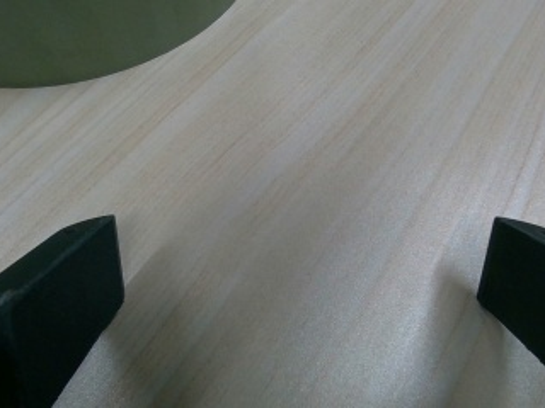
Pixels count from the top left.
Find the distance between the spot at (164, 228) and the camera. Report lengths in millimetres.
Around 107 millimetres
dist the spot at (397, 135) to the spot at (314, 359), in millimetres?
Around 76 millimetres
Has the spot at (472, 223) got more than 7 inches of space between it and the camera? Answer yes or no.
No
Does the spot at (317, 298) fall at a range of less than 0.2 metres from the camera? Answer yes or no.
Yes
